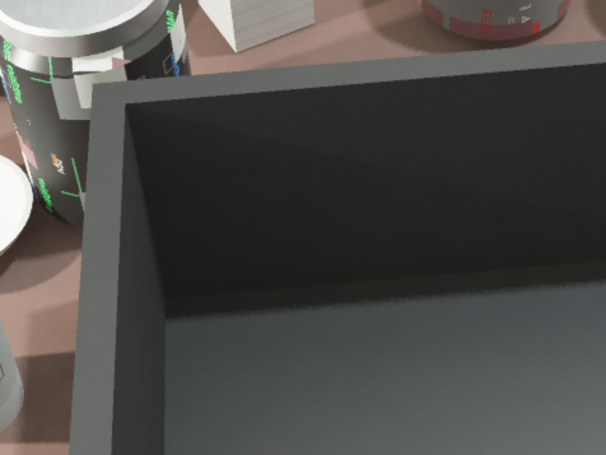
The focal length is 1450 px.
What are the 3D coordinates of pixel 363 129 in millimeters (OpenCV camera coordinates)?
(24, -39, 572)

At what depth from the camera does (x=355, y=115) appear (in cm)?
56.6

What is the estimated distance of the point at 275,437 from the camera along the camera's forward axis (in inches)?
23.17

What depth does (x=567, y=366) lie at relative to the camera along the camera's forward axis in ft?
1.977

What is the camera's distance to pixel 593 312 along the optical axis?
0.621 meters

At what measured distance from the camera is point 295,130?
57.1 cm

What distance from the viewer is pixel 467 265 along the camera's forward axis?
2.089ft

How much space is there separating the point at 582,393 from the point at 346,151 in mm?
138

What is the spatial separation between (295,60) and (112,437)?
0.334 meters

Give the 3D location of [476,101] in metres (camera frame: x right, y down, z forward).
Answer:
(0.068, -0.049, 0.565)

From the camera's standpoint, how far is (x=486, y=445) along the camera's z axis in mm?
579

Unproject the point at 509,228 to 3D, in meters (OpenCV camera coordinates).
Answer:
(0.089, 0.001, 0.620)

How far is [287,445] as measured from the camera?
0.586m

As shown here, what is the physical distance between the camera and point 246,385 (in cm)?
60.7
